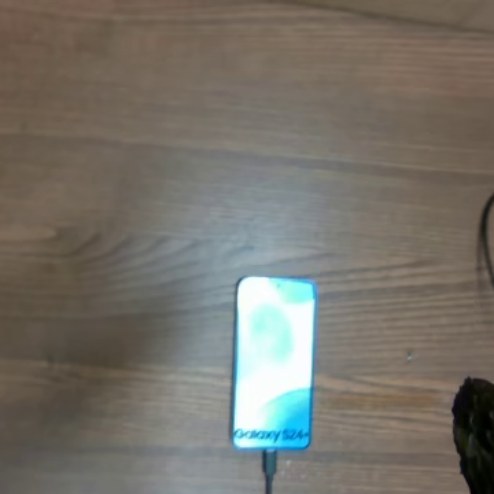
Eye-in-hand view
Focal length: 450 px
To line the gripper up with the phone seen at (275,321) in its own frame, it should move 6.0 cm to the right and 17.6 cm down.
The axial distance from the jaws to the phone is 27.8 cm.
